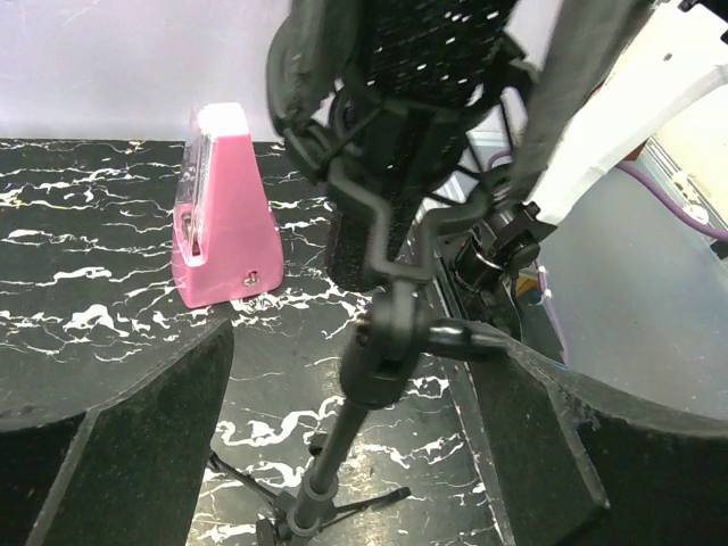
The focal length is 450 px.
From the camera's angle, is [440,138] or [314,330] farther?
[314,330]

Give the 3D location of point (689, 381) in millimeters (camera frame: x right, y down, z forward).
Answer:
(421, 132, 554)

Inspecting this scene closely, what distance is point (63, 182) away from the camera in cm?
51.2

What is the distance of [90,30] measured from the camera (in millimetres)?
479

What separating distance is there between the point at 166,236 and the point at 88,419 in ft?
1.544

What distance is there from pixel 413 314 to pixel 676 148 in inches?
38.25

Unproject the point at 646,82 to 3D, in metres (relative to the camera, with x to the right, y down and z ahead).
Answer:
(0.237, -0.158, 0.358)

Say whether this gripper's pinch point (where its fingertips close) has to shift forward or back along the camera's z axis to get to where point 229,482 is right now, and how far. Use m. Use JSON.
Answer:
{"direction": "forward", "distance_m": 0.228}

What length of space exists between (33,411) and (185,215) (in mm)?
360

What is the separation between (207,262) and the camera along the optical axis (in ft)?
1.374

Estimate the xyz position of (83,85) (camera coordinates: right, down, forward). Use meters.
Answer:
(-0.325, -0.228, 0.526)

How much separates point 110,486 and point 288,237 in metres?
0.473

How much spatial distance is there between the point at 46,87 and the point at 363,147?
0.537 meters

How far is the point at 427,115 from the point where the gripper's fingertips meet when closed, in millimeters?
81

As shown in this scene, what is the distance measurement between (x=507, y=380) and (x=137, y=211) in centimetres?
50.4

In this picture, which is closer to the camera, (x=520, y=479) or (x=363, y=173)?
(x=520, y=479)

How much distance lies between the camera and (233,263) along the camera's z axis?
1.428 ft

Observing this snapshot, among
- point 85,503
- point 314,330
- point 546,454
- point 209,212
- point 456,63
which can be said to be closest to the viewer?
point 85,503

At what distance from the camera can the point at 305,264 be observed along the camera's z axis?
0.524 metres

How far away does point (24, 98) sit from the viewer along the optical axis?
0.522 metres

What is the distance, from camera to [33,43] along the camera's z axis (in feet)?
1.565

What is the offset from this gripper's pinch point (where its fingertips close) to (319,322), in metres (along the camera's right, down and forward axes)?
(-0.038, 0.031, 0.335)

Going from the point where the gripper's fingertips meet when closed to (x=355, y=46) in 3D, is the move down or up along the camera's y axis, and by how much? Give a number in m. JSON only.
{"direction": "up", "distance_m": 0.094}

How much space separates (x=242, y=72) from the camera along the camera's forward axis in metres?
0.558

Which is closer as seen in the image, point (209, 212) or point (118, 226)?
point (209, 212)

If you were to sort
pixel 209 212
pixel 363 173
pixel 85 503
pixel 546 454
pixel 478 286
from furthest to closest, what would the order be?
pixel 478 286 > pixel 209 212 > pixel 363 173 > pixel 546 454 > pixel 85 503

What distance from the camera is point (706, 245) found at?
0.725 m
